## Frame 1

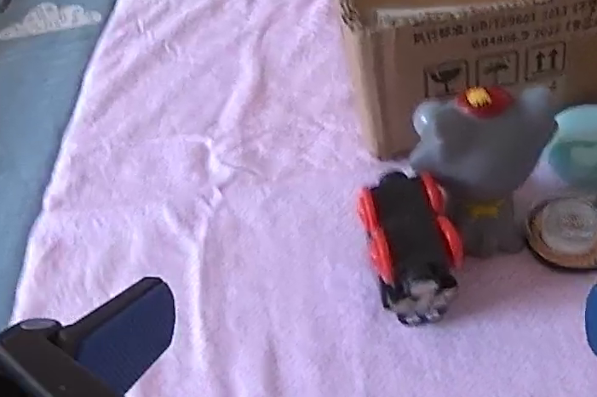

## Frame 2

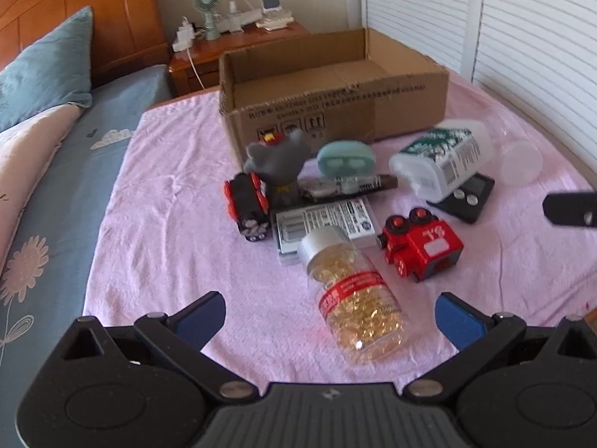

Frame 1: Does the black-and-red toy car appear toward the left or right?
right
